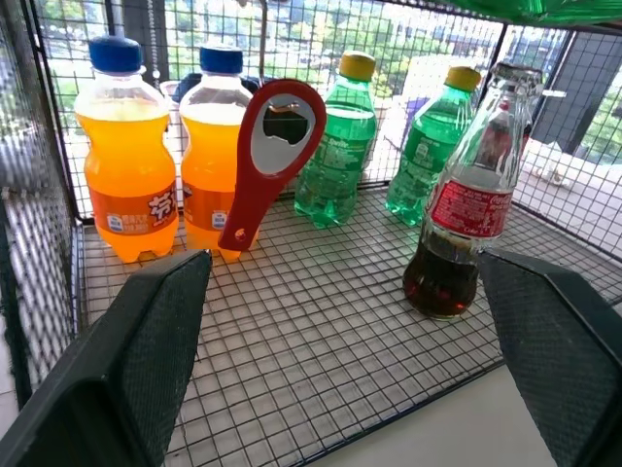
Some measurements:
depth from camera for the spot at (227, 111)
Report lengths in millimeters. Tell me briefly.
255 millimeters.
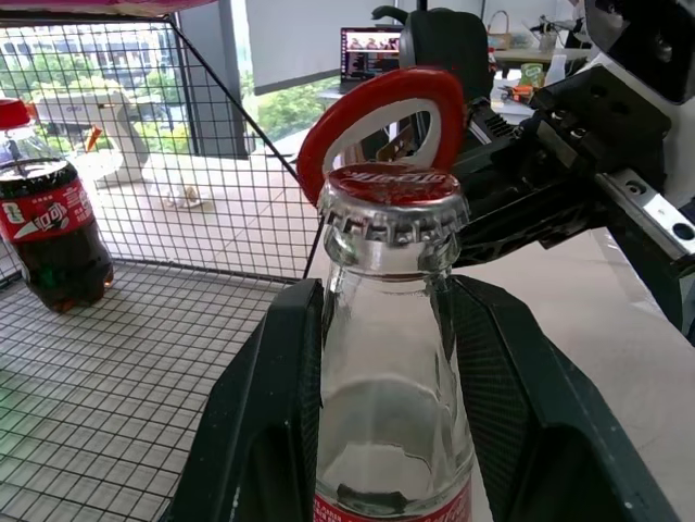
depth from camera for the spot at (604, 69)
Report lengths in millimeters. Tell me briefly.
146 millimeters.
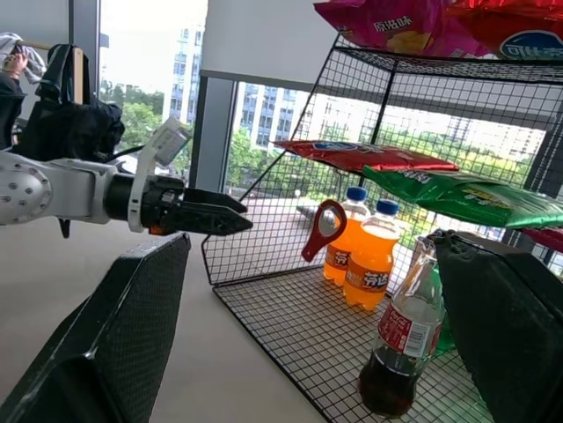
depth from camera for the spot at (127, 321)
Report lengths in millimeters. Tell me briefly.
66 millimeters.
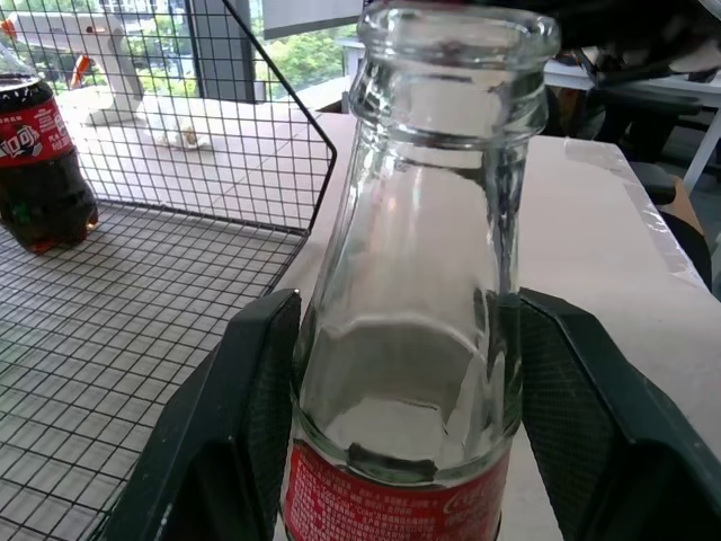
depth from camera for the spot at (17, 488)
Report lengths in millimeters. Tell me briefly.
178 millimeters.
